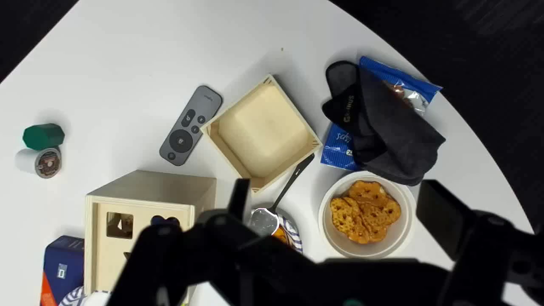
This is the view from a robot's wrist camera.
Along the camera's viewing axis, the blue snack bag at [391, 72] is 0.48 meters out.
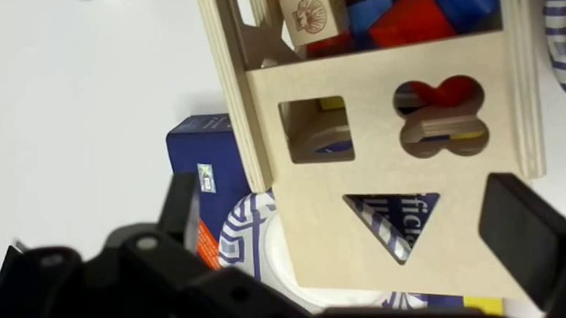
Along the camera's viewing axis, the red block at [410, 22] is 0.30 meters out.
